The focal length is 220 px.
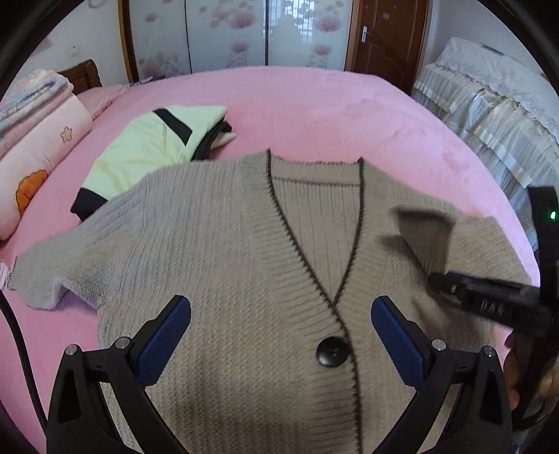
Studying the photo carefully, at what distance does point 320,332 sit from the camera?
0.180 m

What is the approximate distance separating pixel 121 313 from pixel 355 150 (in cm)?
45.0

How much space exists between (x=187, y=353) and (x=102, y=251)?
0.188 m

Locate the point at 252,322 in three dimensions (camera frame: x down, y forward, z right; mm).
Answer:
(79, 187, -24)

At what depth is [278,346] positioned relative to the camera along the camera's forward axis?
0.173 meters

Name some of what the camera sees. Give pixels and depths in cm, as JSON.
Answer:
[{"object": "bed", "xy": [314, 105], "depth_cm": 52.8}]

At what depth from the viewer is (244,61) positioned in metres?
1.384

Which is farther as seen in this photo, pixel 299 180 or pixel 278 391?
pixel 299 180

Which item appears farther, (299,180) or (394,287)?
(299,180)

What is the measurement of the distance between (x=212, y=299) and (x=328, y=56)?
80.56 inches

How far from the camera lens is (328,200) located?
11.19 inches

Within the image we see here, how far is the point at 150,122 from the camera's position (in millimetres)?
348

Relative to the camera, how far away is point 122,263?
216mm

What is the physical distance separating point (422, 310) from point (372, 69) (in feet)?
9.188

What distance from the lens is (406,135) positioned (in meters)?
0.447

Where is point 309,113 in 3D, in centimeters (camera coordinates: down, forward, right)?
(-31.7, 48.2, 7.9)

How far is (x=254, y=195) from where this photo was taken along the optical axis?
0.916ft

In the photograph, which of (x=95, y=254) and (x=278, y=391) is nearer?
(x=278, y=391)
